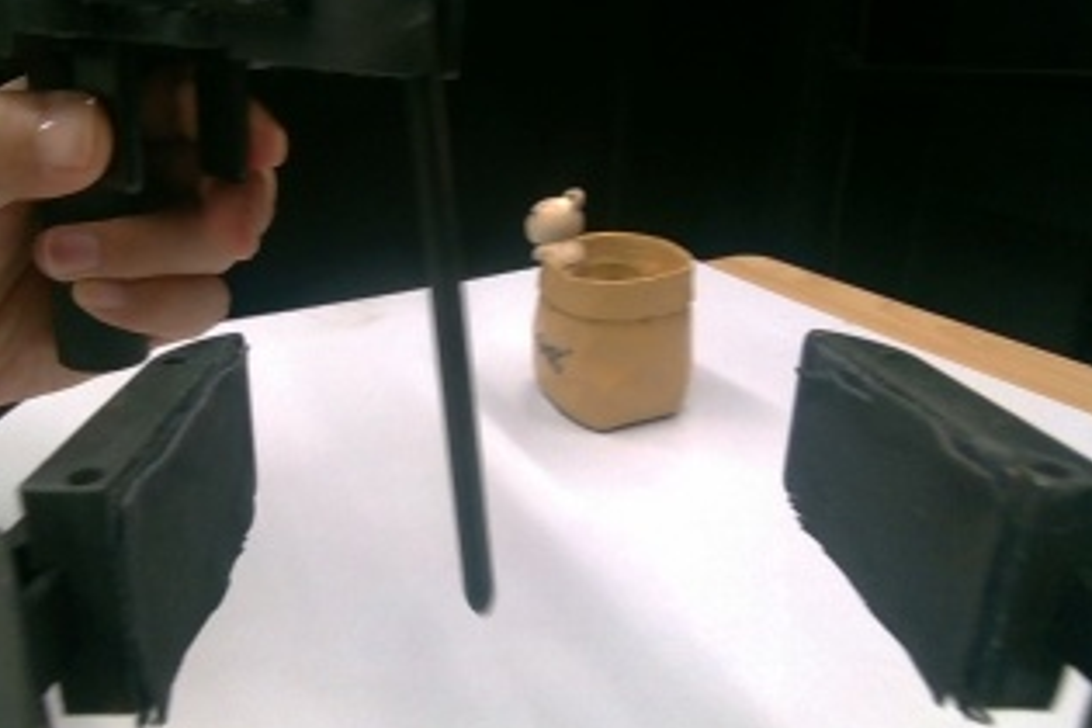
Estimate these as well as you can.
width of the tan pot in scene ... 2.8 in
the tan pot size along longest axis ... 4.0 in
the tan pot distance from viewpoint ... 13.6 in
